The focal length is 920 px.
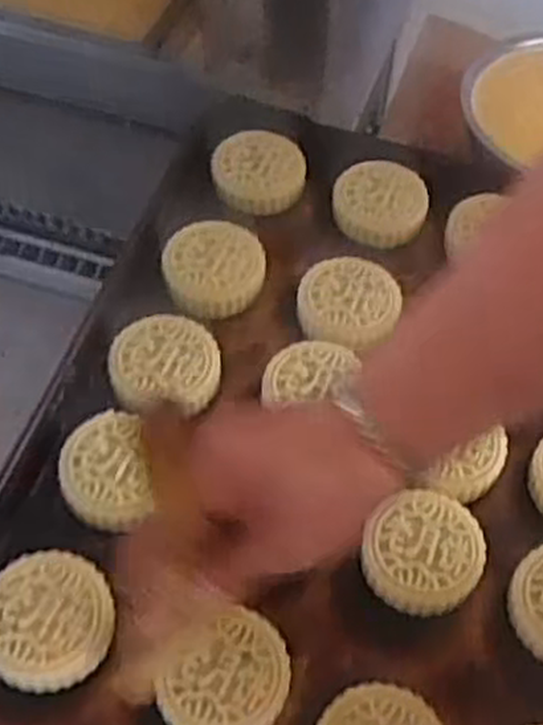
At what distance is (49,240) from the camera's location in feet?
2.320

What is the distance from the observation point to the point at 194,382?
0.602 metres

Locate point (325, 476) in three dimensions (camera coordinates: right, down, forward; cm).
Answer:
(2.4, 5.1, 40.9)

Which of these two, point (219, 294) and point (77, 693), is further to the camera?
point (219, 294)

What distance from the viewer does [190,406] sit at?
1.987 ft

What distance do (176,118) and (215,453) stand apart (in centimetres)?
48.0

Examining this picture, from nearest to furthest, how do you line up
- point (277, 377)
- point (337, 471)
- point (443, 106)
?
1. point (337, 471)
2. point (277, 377)
3. point (443, 106)

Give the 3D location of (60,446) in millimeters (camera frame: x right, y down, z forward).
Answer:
(-134, 53, 593)

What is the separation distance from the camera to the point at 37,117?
2.703 ft

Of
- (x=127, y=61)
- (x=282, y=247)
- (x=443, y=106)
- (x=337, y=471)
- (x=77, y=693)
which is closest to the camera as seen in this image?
(x=337, y=471)

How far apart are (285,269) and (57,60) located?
28.9 centimetres

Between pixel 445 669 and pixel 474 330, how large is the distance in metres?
0.245

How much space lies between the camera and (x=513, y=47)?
3.178ft

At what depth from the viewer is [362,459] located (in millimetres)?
410

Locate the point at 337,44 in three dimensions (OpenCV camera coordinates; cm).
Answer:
(6.6, -31.7, 91.6)

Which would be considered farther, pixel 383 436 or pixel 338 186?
pixel 338 186

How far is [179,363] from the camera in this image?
1.991ft

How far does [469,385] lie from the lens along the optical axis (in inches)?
15.36

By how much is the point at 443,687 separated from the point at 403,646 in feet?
0.104

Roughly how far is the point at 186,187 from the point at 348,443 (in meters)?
0.364

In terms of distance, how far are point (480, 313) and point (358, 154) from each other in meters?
0.389

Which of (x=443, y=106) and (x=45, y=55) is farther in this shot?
(x=443, y=106)

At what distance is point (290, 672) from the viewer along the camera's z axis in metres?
0.527
